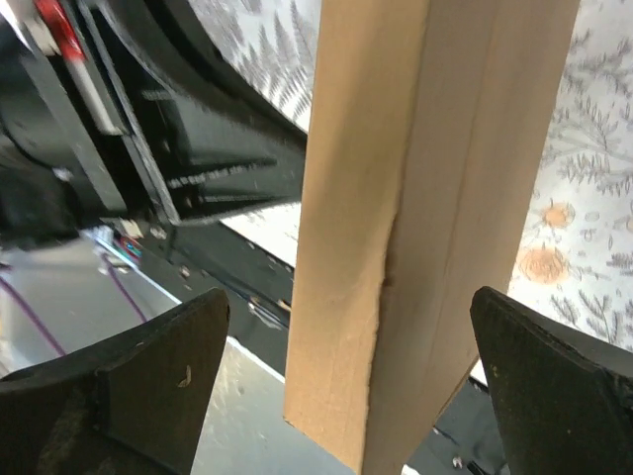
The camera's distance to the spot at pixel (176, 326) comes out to 109mm.
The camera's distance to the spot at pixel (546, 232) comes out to 296mm.
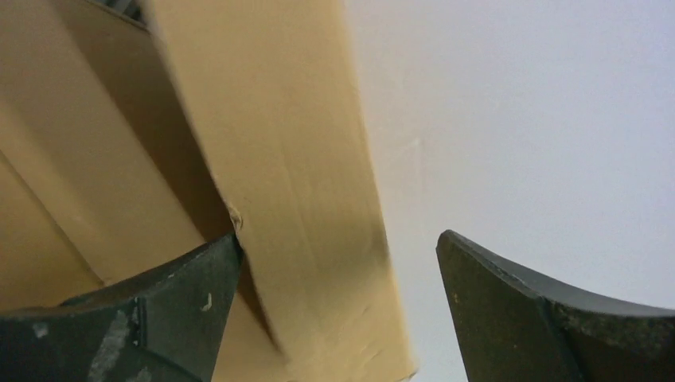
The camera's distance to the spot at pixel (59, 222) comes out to 178mm.
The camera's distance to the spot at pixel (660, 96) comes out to 229mm.
